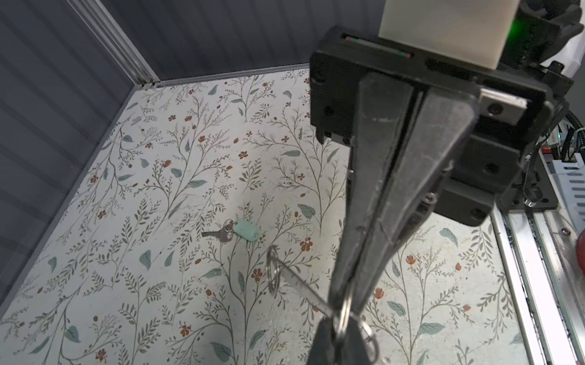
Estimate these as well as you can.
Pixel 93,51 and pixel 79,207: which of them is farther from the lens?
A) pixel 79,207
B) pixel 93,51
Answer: B)
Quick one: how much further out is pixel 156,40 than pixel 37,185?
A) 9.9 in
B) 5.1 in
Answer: B)
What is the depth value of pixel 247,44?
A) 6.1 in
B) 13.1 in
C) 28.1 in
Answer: C)
